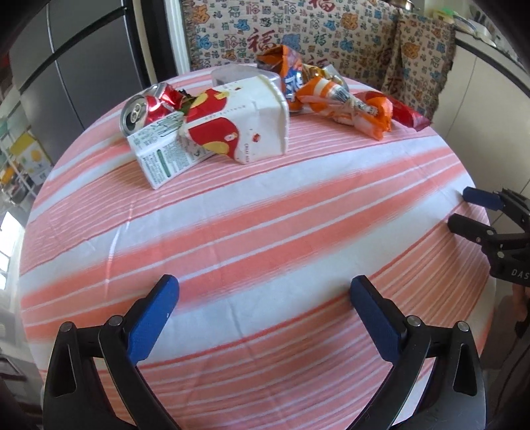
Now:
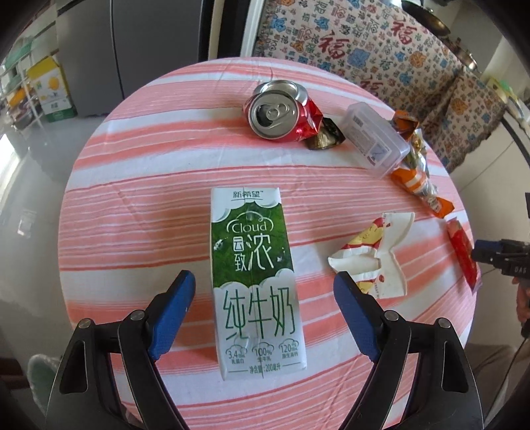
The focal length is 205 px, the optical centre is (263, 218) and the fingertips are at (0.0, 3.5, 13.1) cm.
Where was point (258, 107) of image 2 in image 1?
[126, 117]
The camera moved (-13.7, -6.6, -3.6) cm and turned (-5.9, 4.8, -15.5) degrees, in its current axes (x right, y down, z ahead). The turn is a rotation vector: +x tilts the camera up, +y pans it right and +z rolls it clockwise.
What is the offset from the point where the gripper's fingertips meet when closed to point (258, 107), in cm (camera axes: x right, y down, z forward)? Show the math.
Match in image 1: (126, 117)
Lens distortion: too large to triangulate
Depth ≈ 19.6 cm
Right of the camera ≈ -0.5 cm
Down from the camera ≈ -11.9 cm
Offset = (right, down, depth) - fingertips = (-0.5, -11.9, 19.6) - (0.0, 3.5, 13.1) = (-0.5, -15.4, 6.5) cm
Between the fingers? no
